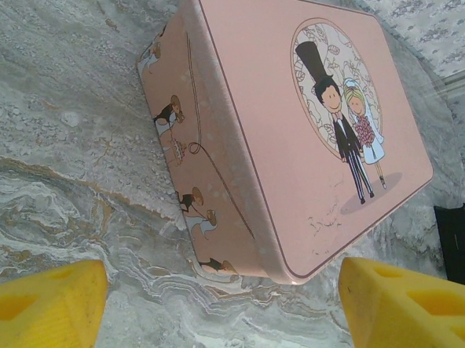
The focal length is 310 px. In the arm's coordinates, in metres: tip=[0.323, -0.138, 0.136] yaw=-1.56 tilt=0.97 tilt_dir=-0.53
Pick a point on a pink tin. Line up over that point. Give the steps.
Pink tin: pixel (291, 140)
Spot straight below the gripper: (101, 271)
Offset right in the picture ≈ 0.075 m
Offset up in the picture ≈ 0.075 m
Picture right, in the arm's axes = (cos(yaw), sin(yaw)) = (cos(-1.56), sin(-1.56)) = (0.011, -1.000)
Picture up, in the arm's axes = (-sin(yaw), cos(yaw)) = (1.000, 0.011)
Move = offset right × picture right + offset up × picture up = 0.075 × (0.011, -1.000) + 0.075 × (1.000, 0.011) = (0.076, -0.074) m
New position = tip + move = (0.323, -0.138) + (0.076, -0.074) = (0.399, -0.212) m
Length of the move = √(0.076² + (-0.074)²) = 0.106 m
Lined up before moving (within 0.02 m)? 0.106 ≥ 0.02, so no
